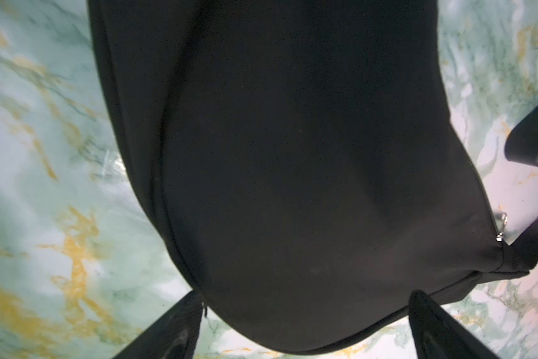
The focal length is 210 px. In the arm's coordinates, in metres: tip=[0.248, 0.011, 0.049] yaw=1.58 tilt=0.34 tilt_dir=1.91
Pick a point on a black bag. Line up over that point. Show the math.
Black bag: at (303, 174)
Where the gripper would land: (282, 251)
Offset right in the image ≈ 0.012 m
Offset up in the image ≈ 0.044 m
Image right, in the arm's axes = (cos(yaw), sin(yaw)) = (cos(1.58), sin(1.58)) = (-0.009, 1.000)
Image up, in the arm's axes = (-sin(yaw), cos(yaw)) = (-1.000, -0.009)
Move = offset right × image right + offset up × image up = 0.012 × (-0.009, 1.000) + 0.044 × (-1.000, -0.009) = (-0.044, 0.012) m
Goal = tip + move = (0.248, 0.011) + (-0.044, 0.012) = (0.204, 0.023) m
Length of the move = √((-0.044)² + 0.012²) = 0.046 m
Lined up before the move (within 0.02 m)? 0.046 ≥ 0.02, so no
